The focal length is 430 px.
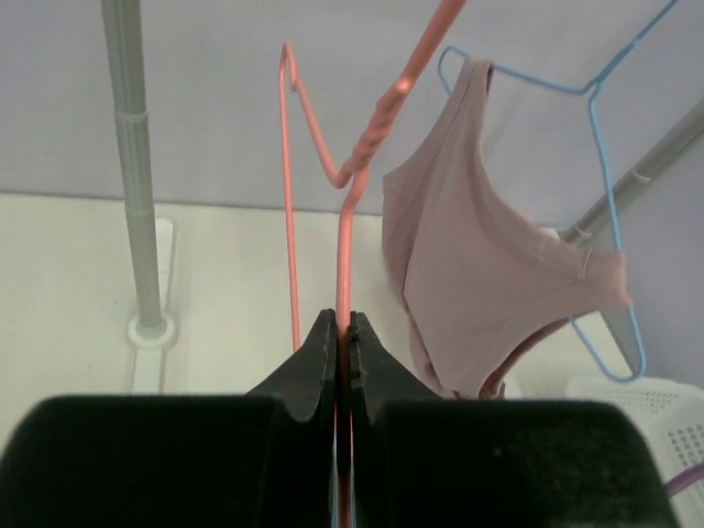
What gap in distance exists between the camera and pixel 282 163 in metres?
0.666

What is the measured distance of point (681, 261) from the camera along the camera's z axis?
0.755 meters

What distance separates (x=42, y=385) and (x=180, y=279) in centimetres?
20.8

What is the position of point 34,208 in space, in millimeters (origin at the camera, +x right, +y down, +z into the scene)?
(-469, -88, 623)

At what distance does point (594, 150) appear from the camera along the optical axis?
0.760 metres

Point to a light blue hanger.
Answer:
(600, 143)

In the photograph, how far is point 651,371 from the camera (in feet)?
2.616

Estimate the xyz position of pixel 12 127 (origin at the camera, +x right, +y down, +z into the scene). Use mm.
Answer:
(-437, -181, 544)

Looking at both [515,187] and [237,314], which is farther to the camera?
[515,187]

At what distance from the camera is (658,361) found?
30.98 inches

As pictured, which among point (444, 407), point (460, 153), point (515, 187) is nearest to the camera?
point (444, 407)

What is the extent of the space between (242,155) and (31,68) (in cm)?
26.2

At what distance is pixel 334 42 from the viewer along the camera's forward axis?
52.1cm

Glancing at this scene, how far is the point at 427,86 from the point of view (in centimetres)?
59.4

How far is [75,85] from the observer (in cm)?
51.2

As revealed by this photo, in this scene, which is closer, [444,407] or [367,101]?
[444,407]

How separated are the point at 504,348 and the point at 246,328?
35.2 cm

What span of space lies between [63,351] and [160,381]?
125 millimetres
